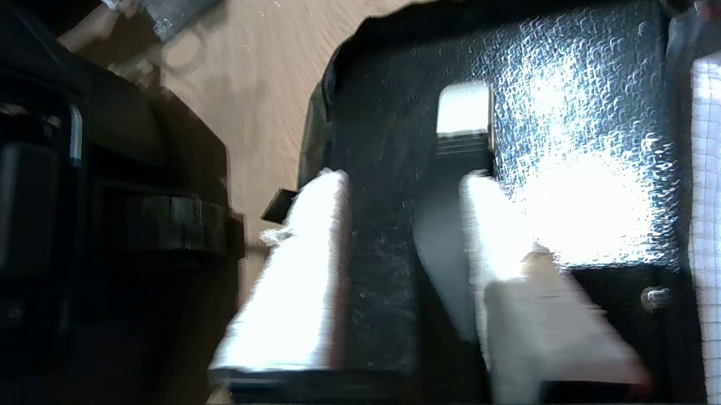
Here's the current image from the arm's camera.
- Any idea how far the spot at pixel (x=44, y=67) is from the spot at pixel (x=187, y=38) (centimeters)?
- 29 centimeters
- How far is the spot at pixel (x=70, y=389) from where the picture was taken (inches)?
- 12 inches
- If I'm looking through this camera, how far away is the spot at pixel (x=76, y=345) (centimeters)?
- 31 centimeters
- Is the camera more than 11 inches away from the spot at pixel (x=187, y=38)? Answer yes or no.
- yes
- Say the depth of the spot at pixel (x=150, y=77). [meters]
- 0.63 meters
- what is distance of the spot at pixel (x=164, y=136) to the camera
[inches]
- 23 inches
